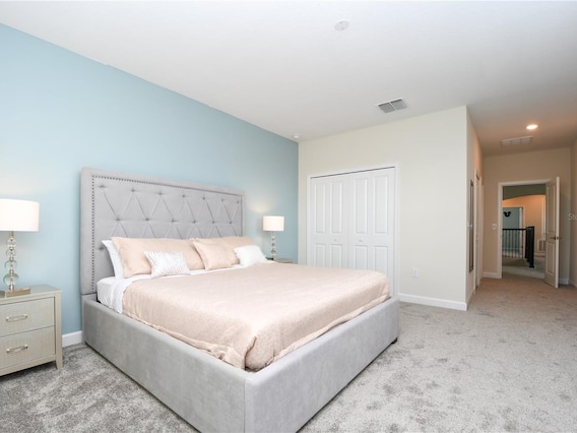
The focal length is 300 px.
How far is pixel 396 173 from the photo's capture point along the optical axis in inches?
171

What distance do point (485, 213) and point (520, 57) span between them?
463 centimetres

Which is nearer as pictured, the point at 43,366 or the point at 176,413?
the point at 176,413

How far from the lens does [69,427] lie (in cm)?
151

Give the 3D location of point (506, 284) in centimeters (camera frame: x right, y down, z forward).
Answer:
(395, 123, 560)

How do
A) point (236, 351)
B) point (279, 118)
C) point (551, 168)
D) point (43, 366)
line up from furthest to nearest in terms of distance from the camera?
point (551, 168) → point (279, 118) → point (43, 366) → point (236, 351)

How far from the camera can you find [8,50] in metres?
2.25

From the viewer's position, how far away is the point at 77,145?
2.61m

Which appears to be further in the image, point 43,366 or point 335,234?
point 335,234

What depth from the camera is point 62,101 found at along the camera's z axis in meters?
2.52

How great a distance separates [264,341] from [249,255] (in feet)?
6.72

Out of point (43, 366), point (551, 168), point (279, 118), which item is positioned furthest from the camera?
point (551, 168)

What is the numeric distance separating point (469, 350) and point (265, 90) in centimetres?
317

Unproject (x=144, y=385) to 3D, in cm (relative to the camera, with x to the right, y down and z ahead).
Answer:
(-88, 103, 181)

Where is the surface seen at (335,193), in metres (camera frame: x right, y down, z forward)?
(0.76, -0.37, 4.95)

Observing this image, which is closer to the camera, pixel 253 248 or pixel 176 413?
pixel 176 413

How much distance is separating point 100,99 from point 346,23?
7.44ft

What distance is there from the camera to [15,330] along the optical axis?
76.0 inches

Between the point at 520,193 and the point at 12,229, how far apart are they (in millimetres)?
10925

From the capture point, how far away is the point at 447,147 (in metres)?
3.93

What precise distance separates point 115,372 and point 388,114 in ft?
13.2

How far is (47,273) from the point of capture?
241cm

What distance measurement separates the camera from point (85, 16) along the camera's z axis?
2156 millimetres
